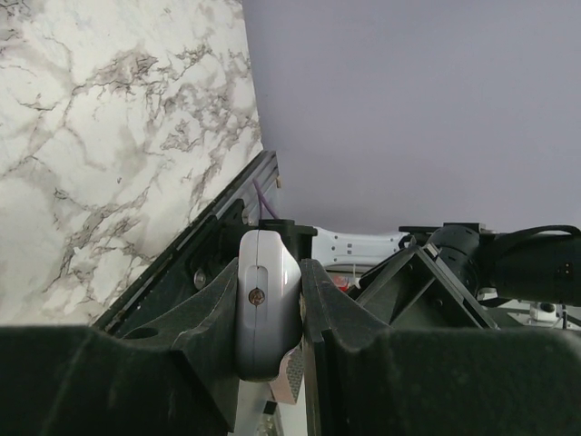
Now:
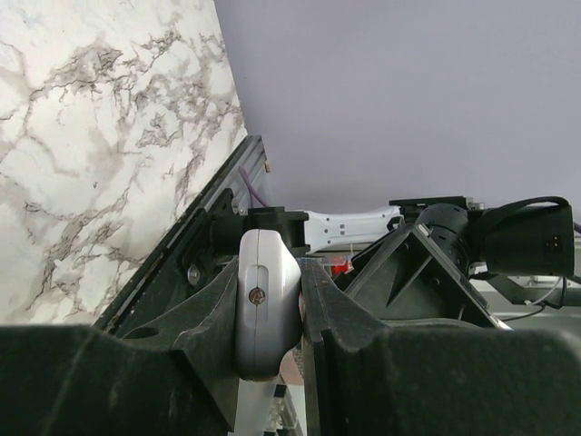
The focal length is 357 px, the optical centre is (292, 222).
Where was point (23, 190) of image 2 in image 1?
[55, 177]
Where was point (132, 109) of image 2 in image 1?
[160, 113]
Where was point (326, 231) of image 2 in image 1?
[333, 248]
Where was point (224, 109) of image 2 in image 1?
[244, 122]
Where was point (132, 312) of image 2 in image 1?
[138, 307]
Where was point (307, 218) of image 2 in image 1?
[315, 233]
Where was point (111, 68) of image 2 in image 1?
[146, 73]
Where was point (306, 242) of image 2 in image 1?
[312, 257]
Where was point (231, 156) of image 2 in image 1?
[246, 168]
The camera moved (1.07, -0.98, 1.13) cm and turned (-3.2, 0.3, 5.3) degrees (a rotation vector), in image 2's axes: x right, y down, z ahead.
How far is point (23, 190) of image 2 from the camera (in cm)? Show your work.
Same point in image 1: (55, 177)
Lens distortion: small
Corrected for the turn = (55, 177) rotated by (3.2, -0.3, -5.3) degrees = (47, 179)
Shift in x = 47 − 23 = 24 px
Pixels from centre = 47 − 292 = -245 px
Depth = (focal length × move right − pixels from centre × move ahead) ÷ shift = (357 × 1.07 − (-245) × 1.13) ÷ 24 = (381.99 − (-276.85)) ÷ 24 = 658.84 ÷ 24 = 27.5 cm
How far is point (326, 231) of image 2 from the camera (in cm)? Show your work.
Same point in image 1: (333, 248)
Lens distortion: small
Corrected for the turn = (333, 248) rotated by (3.2, -0.3, -5.3) degrees = (332, 224)
Shift in y = 224 − 231 = -7 px, too small to triangulate
Estimated depth ≈ 53.2 cm
